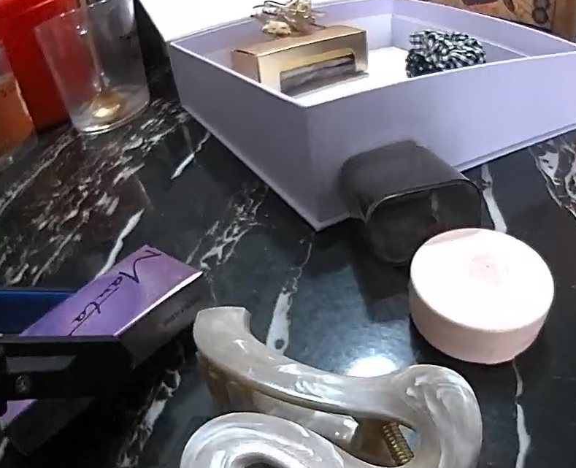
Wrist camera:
Where along the depth axis is the spot at (175,225), counting from the camera? Reply in plain English. The camera is 8.9 inches from the spot at (175,225).
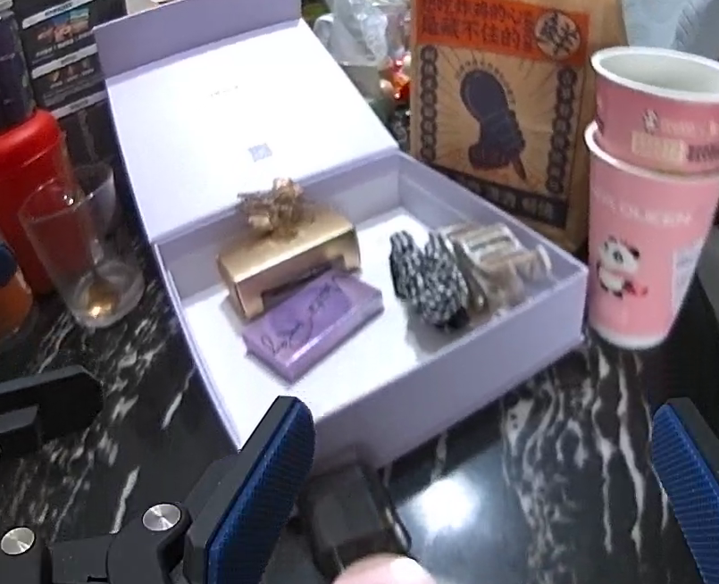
Where along the depth axis is the spot at (609,515), counting from the camera? Reply in plain English. The camera is 9.5 inches from the spot at (609,515).
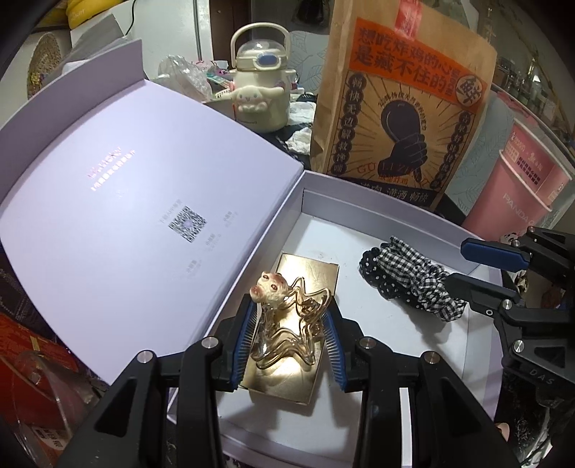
Where along the depth axis is the spot at (142,285), counting from the camera? Reply in plain English. The camera is 4.1 inches from the spot at (142,285).
